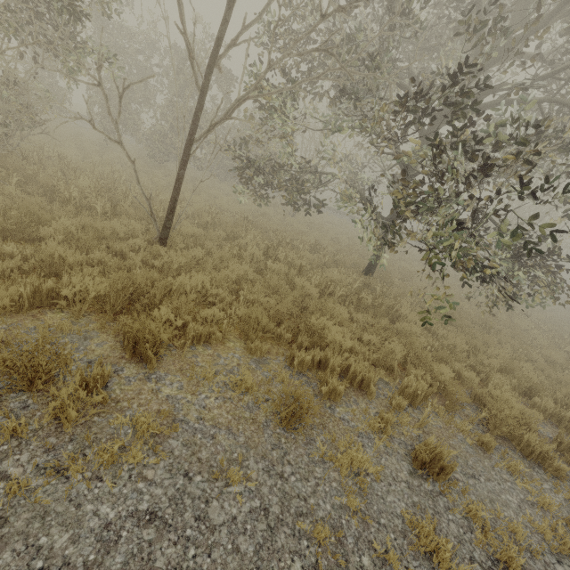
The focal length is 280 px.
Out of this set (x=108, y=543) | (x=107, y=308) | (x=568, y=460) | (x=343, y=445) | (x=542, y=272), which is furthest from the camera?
(x=542, y=272)

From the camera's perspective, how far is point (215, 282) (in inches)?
237

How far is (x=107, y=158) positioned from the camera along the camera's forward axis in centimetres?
1131

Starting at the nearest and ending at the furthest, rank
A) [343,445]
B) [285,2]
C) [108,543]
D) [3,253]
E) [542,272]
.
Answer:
[108,543] < [343,445] < [3,253] < [285,2] < [542,272]

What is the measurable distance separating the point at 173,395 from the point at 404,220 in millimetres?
5372

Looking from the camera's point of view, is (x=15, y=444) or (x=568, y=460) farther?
(x=568, y=460)

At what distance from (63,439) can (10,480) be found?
418mm

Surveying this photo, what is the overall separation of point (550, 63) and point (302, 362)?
1008 cm

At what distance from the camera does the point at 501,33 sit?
526cm

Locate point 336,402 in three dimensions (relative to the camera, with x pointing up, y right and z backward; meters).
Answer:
(-1.81, 0.79, -4.41)

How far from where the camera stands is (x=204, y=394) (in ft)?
11.9

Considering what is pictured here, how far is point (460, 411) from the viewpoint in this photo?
5461 mm

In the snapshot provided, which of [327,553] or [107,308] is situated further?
[107,308]

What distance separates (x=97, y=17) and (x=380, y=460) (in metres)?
20.5

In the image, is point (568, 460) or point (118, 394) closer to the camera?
point (118, 394)

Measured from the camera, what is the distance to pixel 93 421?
2846mm

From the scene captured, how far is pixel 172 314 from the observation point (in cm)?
421

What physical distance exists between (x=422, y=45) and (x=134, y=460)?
13354 mm

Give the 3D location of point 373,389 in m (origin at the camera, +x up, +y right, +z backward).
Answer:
(-1.72, 1.46, -4.69)

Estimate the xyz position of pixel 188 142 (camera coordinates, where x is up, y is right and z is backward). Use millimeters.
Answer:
(2962, -2003, -5906)

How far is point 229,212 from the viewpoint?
12.3 metres

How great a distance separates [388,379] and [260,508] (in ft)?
11.7

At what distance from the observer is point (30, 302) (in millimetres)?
3912
